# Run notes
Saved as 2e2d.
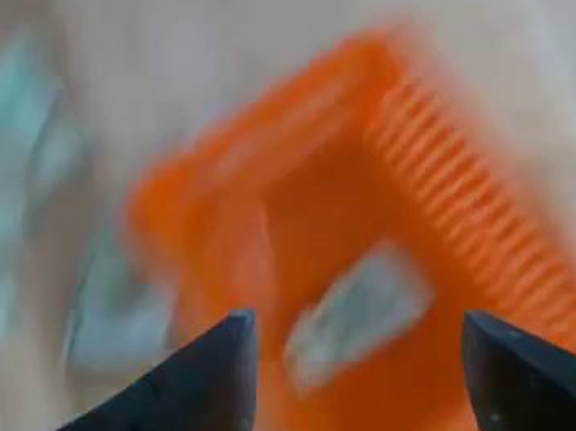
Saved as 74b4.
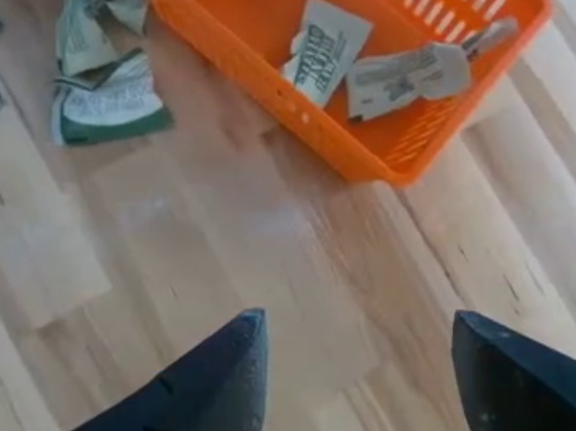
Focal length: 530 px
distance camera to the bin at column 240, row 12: 25.9 centimeters
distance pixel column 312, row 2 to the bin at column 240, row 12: 3.5 centimeters
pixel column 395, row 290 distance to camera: 23.8 centimeters
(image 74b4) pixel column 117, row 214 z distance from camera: 23.1 centimeters
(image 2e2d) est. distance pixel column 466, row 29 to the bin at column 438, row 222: 9.2 centimeters
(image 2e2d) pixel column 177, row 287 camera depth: 21.9 centimeters
